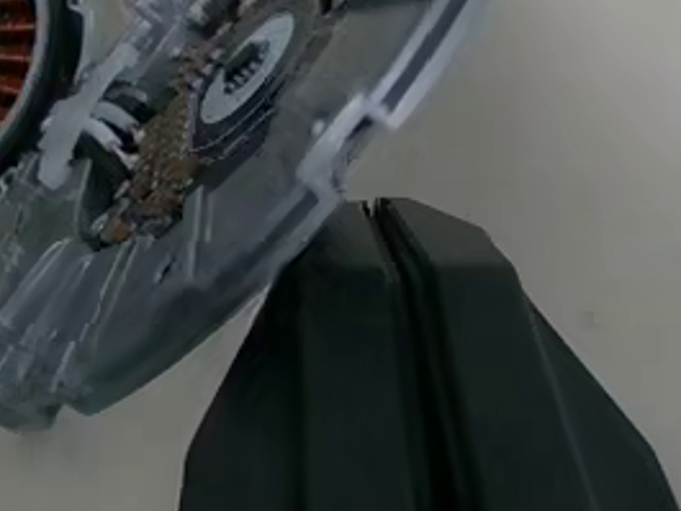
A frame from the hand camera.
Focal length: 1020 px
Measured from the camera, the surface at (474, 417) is 2.6 in away.
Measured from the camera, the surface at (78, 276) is 4.2 in away.
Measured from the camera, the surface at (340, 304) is 2.9 in away.
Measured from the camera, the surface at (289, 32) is 4.3 in away.
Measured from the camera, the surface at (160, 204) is 3.9 in away.
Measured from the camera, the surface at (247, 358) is 3.0 in away.
